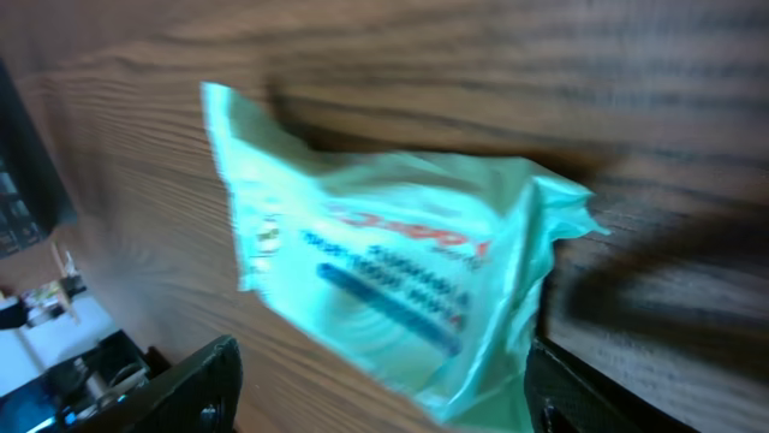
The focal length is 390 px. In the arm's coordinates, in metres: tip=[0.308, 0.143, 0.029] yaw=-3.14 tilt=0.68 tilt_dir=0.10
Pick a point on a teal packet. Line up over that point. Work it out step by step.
Teal packet: pixel (393, 242)
Going straight down, the gripper lands at: (407, 331)
Offset right in the picture: about -0.010 m
Offset up in the picture: about 0.020 m
Picture right, in the arm's axes = (cos(yaw), sin(yaw)) = (cos(-3.14), sin(-3.14)) = (-1.000, -0.002)
Picture up, in the arm's axes = (-sin(yaw), cos(yaw)) = (0.002, -1.000)
Move = offset right * picture right + offset up * picture up = -0.010 * (-1.000, -0.002) + 0.020 * (0.002, -1.000) = (0.010, -0.020) m
Target = tip + move = (0.308, 0.143) + (0.010, -0.020) = (0.318, 0.123) m
Length of the move = sqrt(0.010^2 + (-0.020)^2) = 0.022 m
Lined up to begin with (within 0.02 m)? 0.022 >= 0.02, so no
